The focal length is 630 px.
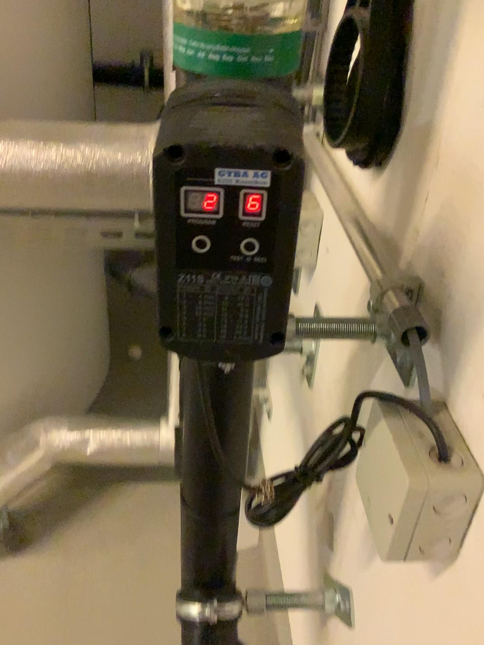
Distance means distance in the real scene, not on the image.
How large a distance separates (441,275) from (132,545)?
3.35 ft

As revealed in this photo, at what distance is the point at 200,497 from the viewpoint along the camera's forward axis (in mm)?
628

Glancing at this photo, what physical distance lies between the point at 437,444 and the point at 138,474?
3.71ft

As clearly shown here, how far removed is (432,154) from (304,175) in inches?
14.8

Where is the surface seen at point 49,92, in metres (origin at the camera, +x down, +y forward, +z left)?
(-0.43, 1.17, 0.36)

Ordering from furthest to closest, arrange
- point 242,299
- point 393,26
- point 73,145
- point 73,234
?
1. point 73,234
2. point 73,145
3. point 393,26
4. point 242,299

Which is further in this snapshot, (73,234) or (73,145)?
(73,234)

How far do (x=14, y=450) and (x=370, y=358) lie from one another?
34.0 inches

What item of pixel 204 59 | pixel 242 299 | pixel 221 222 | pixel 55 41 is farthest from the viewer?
pixel 55 41

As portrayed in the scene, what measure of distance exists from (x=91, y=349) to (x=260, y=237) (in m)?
1.34

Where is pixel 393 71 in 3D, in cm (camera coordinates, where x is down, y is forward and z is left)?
(-21, 53, -12)

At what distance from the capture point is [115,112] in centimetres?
174

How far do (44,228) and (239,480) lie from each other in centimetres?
76

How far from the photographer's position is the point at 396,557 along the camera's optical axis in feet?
1.33

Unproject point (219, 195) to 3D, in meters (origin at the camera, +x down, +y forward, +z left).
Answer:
(-0.06, 0.30, 0.01)

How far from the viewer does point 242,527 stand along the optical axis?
2.66ft

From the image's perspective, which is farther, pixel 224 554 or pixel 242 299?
pixel 224 554

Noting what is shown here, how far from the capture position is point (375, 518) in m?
0.42

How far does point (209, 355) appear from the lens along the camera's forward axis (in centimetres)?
39

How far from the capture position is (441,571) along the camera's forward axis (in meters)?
0.43

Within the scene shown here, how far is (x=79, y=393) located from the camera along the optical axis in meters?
1.55

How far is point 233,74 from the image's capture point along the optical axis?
0.37 meters

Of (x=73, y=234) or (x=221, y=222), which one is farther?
(x=73, y=234)
